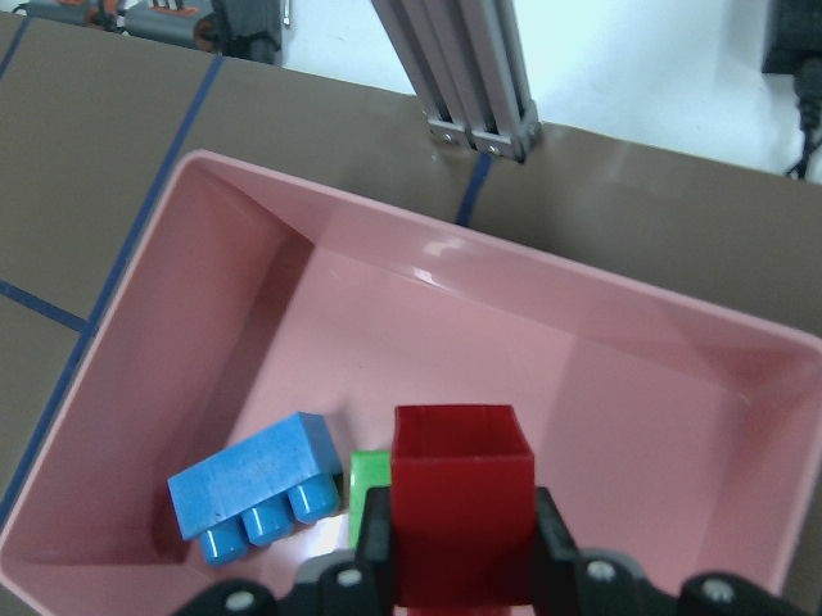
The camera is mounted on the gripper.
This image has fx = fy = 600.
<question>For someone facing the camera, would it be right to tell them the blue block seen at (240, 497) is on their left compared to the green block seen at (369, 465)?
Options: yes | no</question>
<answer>no</answer>
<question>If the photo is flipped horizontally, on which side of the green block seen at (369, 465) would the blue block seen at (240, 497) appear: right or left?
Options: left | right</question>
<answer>right</answer>
